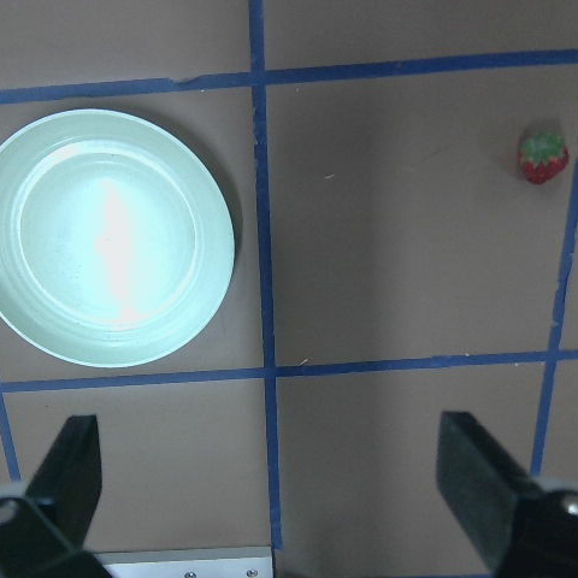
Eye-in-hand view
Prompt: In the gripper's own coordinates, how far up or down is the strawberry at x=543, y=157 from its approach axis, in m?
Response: 0.079m up

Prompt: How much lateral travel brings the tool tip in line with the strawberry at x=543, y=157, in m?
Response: 0.202m to the right

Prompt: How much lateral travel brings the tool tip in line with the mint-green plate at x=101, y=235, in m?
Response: 0.115m to the left

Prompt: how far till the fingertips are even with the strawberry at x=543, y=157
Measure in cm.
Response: approx. 25.7cm

